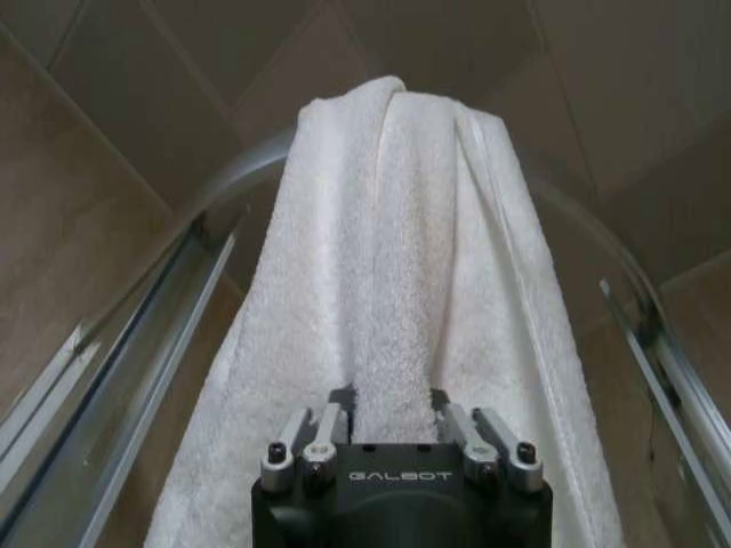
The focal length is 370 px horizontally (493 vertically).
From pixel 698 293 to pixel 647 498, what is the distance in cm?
40.1

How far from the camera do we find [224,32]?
74.0 cm

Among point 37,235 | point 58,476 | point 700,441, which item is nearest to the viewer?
point 58,476

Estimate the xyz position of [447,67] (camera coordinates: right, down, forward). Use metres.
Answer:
(0.154, -0.315, 0.736)

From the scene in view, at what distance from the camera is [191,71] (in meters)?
0.782

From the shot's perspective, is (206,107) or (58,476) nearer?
(58,476)

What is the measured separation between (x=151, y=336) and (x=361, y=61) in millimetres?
562

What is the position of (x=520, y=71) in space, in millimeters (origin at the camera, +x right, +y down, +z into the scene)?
(296, -307, 727)

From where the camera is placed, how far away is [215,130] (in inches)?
33.12

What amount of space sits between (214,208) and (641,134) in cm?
82.9

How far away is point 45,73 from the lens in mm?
807

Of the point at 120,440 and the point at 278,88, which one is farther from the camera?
the point at 278,88

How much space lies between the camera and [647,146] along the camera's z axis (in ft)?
2.541

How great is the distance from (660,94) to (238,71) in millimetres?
849

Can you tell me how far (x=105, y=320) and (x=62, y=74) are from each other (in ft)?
1.590

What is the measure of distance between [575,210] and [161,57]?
0.810 meters

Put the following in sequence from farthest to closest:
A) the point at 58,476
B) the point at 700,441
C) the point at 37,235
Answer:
the point at 37,235 → the point at 700,441 → the point at 58,476

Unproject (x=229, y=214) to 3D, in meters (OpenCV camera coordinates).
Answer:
(-0.191, -0.067, 0.505)

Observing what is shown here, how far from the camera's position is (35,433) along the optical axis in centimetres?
57.8

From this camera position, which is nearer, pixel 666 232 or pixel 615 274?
pixel 615 274

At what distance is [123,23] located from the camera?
0.748 metres

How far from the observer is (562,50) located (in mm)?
703

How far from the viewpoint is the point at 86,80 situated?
81.1 centimetres
